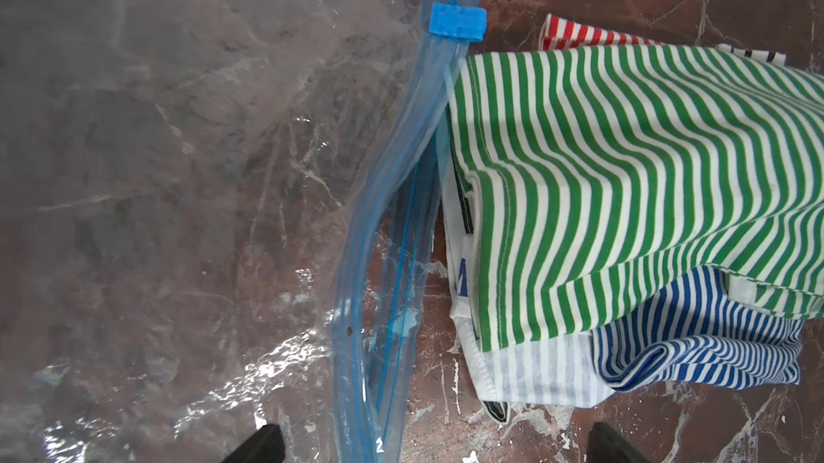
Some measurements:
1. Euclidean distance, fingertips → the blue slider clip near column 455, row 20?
187 millimeters
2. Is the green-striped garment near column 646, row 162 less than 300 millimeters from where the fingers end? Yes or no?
yes
